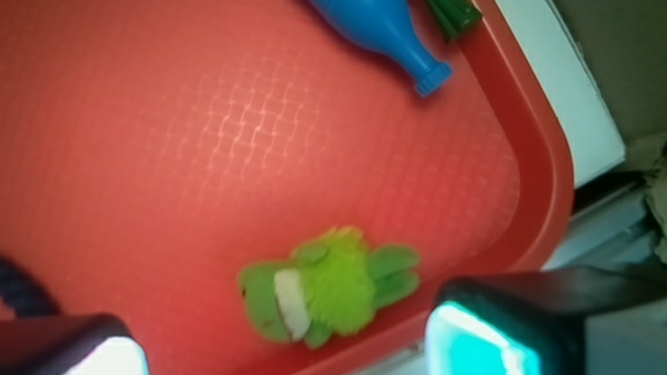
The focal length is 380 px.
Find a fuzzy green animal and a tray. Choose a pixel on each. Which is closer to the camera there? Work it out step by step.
Fuzzy green animal: at (320, 294), depth ≈ 15.5 cm
Tray: at (155, 120), depth ≈ 18.8 cm
Comparison: 15.5 < 18.8
Answer: fuzzy green animal
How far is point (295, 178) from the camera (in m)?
0.186
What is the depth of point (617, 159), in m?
0.186
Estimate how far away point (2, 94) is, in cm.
19.1
